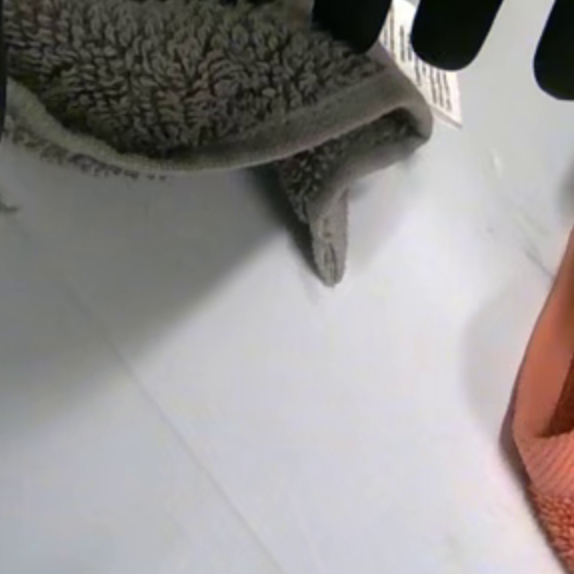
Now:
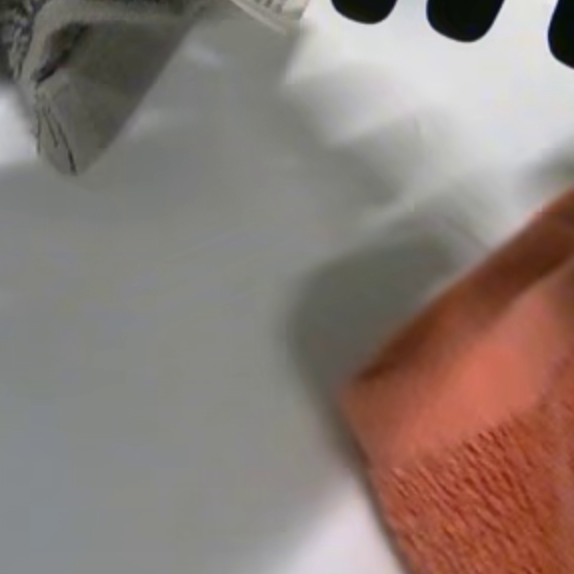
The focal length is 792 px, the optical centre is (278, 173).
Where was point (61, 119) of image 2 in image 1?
[335, 246]
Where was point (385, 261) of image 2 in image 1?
[502, 305]
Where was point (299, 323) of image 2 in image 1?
[472, 377]
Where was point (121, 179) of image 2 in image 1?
[355, 276]
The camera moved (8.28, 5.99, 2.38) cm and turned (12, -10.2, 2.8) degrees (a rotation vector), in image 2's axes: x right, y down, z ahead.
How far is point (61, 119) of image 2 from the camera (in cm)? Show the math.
Match in image 1: (335, 246)
Lens distortion: small
With the camera's turn undone = (335, 246) rotated by (-12, 10.2, -2.8) degrees = (494, 418)
Disparity in x = 494 - 61 = 433 px
Pixels from centre = 494 - 278 = 216 px
Depth = (focal length · move right - pixels from centre · move ahead) / disparity = (792 · 8.28 - 216 · 2.38) / 433 = (6557.76 - 514.08) / 433 = 6043.68 / 433 = 14.0 cm
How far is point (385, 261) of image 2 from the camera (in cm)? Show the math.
Match in image 1: (502, 305)
Lens distortion: small
With the camera's turn undone = (502, 305) rotated by (-12, 10.2, -2.8) degrees = (696, 485)
Disparity in x = 696 - 385 = 311 px
Pixels from centre = 696 - 278 = 418 px
Depth = (focal length · move right - pixels from centre · move ahead) / disparity = (792 · 8.28 - 418 · 2.38) / 311 = (6557.76 - 994.84) / 311 = 5562.92 / 311 = 17.9 cm
